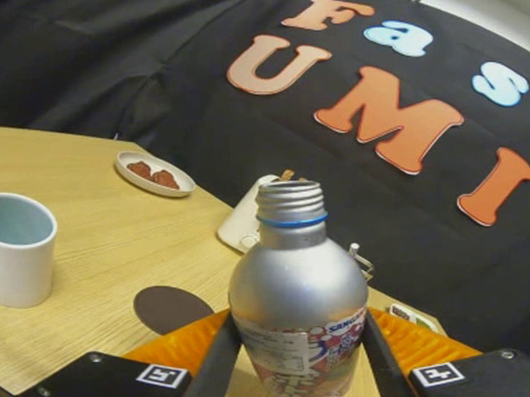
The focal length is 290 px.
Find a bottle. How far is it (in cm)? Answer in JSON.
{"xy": [299, 287], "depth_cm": 10.7}
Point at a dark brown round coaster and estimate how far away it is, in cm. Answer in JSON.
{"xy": [168, 307], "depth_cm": 28.0}
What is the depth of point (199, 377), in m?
0.080
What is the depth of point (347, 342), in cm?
11.8
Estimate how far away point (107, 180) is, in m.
0.442
